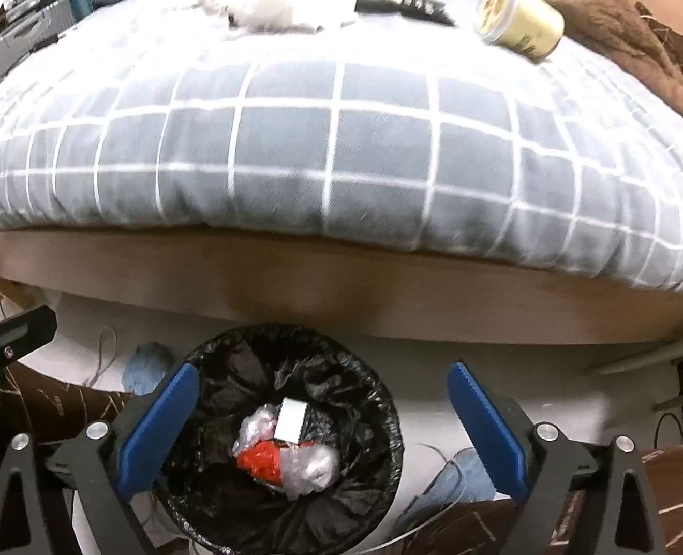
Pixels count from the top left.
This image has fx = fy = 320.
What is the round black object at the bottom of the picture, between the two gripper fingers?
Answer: It is a trash bin lined with a black plastic bag.
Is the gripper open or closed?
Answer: It is open.
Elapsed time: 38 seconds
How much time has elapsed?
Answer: 38 seconds
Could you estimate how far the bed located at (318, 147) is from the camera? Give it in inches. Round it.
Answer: 6 in
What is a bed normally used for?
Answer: It is normally used for sleeping or resting.
